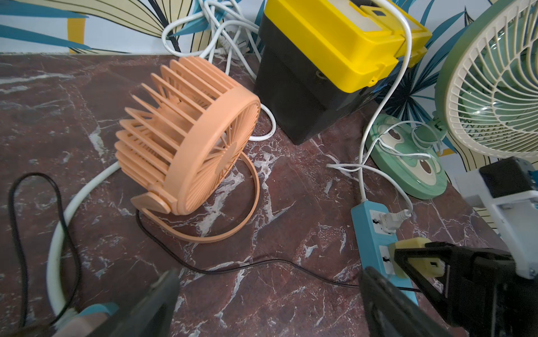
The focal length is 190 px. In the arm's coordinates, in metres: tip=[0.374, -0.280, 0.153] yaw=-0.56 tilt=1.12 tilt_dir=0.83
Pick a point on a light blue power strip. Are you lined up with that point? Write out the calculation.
Light blue power strip: pixel (374, 240)
Spot straight below the gripper: (222, 294)
Offset right in the picture ≈ 0.198 m
Offset up in the picture ≈ 0.062 m
Picture right, in the arm's axes = (cos(yaw), sin(yaw)) = (cos(-0.56), sin(-0.56)) = (0.847, -0.531)
Picture up, in the arm's axes = (-sin(yaw), cos(yaw)) = (0.531, 0.847)
Move = offset right × picture right + offset up × picture up = 0.198 × (0.847, -0.531) + 0.062 × (0.531, 0.847) = (0.201, -0.053) m
New position = tip + move = (0.374, -0.280) + (0.201, -0.053) = (0.575, -0.333) m
Distance to move = √(0.201² + (-0.053)²) = 0.208 m
Lined up (within 0.02 m)? 0.208 ≥ 0.02, so no
